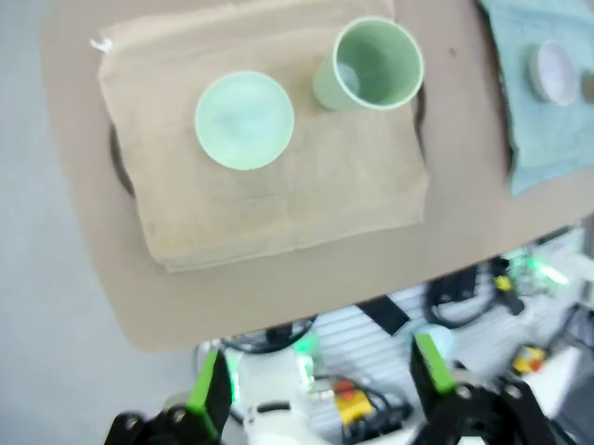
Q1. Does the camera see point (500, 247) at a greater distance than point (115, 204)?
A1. yes

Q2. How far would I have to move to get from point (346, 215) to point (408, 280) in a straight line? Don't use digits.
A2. nineteen centimetres

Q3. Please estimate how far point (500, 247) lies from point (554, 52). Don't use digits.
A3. forty-three centimetres

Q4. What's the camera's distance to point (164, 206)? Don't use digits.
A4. forty-three centimetres

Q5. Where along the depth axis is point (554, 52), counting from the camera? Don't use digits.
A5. forty-five centimetres

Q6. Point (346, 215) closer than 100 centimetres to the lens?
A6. yes

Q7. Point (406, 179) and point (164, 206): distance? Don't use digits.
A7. thirty-seven centimetres

